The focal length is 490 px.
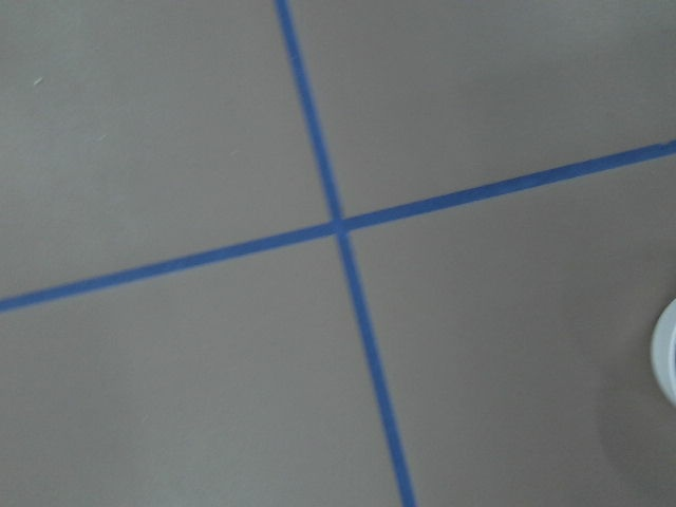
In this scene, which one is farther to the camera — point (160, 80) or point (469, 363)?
point (160, 80)

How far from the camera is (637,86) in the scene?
0.34 metres

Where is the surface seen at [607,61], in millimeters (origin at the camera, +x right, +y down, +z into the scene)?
(189, -137, 344)

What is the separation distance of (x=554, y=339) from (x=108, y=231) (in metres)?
0.33

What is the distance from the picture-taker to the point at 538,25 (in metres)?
0.35

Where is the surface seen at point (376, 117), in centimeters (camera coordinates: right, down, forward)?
(2.8, -10.1, 35.6)

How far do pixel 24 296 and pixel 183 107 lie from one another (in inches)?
7.38

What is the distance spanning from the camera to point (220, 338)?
0.36m

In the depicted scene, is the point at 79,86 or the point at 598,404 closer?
the point at 598,404

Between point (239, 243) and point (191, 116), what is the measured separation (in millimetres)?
102

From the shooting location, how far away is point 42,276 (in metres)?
0.37

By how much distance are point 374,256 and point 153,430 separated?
0.675 ft

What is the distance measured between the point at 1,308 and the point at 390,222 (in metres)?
0.30

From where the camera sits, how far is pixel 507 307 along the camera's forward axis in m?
0.34

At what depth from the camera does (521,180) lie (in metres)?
0.35

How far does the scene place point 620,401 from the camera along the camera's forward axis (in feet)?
1.10

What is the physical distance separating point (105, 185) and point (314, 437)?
243 millimetres

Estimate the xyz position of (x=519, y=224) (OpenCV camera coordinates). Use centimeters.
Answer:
(12.7, -2.2, 34.5)

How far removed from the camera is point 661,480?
1.083 ft

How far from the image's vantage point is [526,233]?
0.34 meters
